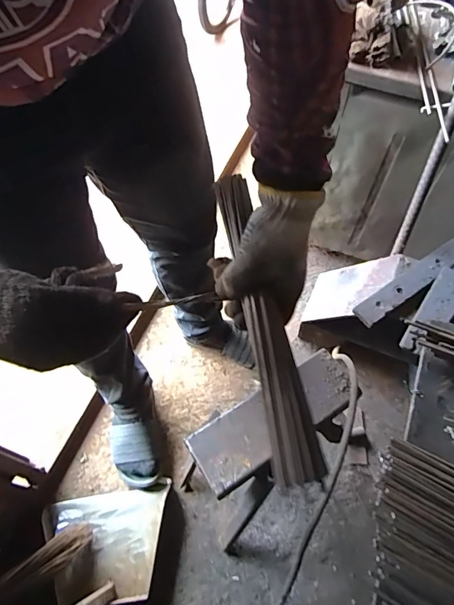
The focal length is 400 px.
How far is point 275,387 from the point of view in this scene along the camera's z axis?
35.6 cm

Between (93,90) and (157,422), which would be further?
(157,422)

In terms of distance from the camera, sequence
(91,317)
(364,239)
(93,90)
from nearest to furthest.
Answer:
(91,317)
(93,90)
(364,239)

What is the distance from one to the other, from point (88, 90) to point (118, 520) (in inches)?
30.32

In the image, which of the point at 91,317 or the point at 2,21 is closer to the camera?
the point at 2,21

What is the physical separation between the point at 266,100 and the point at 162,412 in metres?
0.739

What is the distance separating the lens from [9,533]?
77.2 cm

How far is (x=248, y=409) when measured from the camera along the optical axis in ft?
2.095

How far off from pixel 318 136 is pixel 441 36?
2.134ft

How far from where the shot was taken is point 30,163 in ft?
1.635

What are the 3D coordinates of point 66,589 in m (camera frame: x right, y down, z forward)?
(-0.297, 0.531, 0.743)

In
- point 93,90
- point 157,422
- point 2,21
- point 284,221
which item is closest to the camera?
point 2,21

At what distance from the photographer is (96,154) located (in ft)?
1.791

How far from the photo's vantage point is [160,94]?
548 mm

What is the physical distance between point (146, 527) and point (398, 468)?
55.1cm

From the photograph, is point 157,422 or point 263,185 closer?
point 263,185

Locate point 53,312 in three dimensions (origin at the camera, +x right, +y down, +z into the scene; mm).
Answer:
(-134, 8, 310)

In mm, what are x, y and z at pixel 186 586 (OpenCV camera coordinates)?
(-77, 537, 760)

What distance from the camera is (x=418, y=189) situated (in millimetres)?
763

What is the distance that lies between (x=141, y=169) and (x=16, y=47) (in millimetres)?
360

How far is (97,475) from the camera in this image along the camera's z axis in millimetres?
858

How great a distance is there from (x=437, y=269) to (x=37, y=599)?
93.6cm

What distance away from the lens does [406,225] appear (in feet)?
2.687
